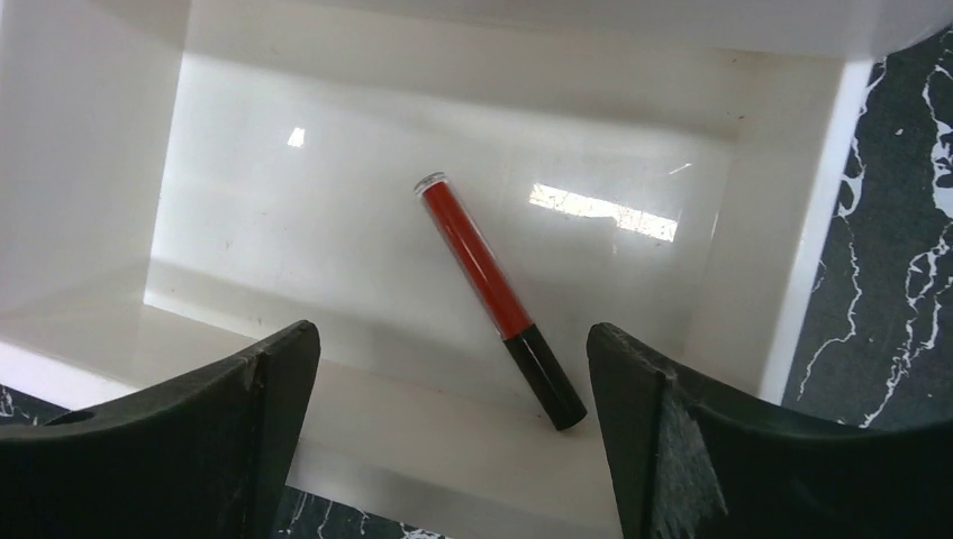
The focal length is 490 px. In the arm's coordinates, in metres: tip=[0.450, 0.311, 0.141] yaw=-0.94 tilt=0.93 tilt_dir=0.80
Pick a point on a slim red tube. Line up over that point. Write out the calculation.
Slim red tube: at (495, 294)
Where the gripper would land: (475, 325)
Offset right in the image ≈ 0.008 m
Offset up in the image ≈ 0.011 m
Image right, in the arm's axes = (cos(yaw), sin(yaw)) = (cos(-0.94), sin(-0.94)) = (0.590, -0.808)
Image up, in the arm's axes = (-sin(yaw), cos(yaw)) = (0.808, 0.590)
Move = offset right · image right + offset up · image up = 0.008 · (0.590, -0.808) + 0.011 · (0.808, 0.590) = (0.014, 0.000) m
Target = tip + move = (0.450, 0.311) + (0.014, 0.000) = (0.464, 0.311) m
Length of the move = √(0.014² + 0.000²) = 0.014 m
Lined up to begin with (within 0.02 m)? 0.014 < 0.02, so yes
